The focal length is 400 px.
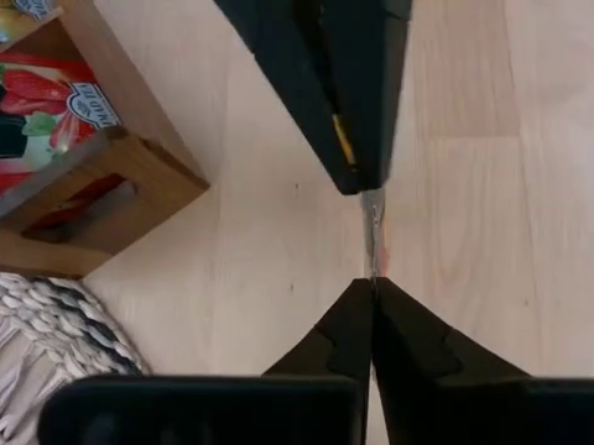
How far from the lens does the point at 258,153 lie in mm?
196

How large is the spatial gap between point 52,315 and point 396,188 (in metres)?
0.17

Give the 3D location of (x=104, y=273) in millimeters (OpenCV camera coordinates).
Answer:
(-90, 24, 197)

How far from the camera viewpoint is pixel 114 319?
0.623 feet

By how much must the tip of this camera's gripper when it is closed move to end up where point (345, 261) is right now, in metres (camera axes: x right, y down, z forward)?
(0.001, -0.003, 0.067)

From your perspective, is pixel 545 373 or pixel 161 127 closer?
pixel 545 373

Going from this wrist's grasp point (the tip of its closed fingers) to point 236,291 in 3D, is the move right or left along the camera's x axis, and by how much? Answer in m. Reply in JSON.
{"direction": "left", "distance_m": 0.047}

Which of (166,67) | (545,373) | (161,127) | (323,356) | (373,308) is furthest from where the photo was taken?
(166,67)

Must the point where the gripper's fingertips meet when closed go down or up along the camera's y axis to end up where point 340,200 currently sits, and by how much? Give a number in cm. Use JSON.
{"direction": "up", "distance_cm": 3.0}

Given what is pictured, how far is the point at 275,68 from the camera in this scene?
0.08 m

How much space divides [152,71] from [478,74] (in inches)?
6.52

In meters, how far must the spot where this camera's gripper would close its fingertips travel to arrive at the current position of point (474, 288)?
0.07

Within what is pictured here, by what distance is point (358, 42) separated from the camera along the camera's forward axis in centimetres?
7.2

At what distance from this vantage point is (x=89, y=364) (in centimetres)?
18.1

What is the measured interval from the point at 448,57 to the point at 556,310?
12.5cm

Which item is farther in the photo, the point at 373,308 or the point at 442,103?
the point at 442,103

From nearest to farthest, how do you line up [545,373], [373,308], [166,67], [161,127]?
[373,308] < [545,373] < [161,127] < [166,67]

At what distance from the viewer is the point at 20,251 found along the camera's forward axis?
0.16 meters

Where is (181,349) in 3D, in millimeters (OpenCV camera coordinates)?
(-50, 56, 180)

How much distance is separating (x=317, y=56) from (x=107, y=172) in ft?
0.33

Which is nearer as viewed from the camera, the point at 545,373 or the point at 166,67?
the point at 545,373

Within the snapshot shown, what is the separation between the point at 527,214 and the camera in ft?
0.53

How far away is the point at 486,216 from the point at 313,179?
79 mm

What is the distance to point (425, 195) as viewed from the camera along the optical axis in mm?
174

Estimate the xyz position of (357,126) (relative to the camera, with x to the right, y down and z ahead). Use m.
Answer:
(0.012, -0.019, 0.080)

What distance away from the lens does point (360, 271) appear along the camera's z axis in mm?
172
